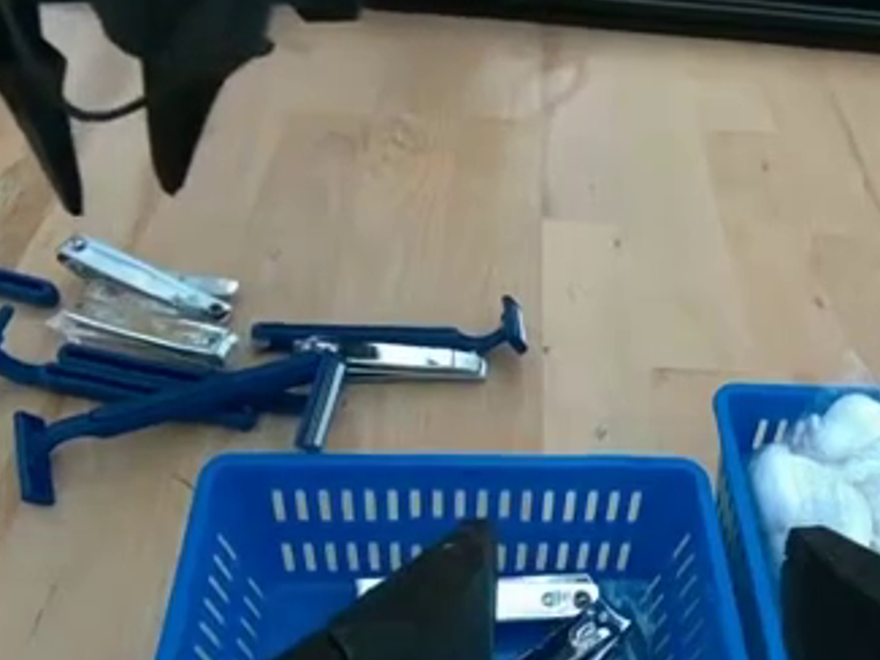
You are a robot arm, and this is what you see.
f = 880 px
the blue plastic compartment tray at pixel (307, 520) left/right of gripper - left
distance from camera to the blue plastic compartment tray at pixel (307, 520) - 27 centimeters
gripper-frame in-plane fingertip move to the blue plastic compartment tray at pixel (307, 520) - left: 9 centimeters, down: 7 centimeters
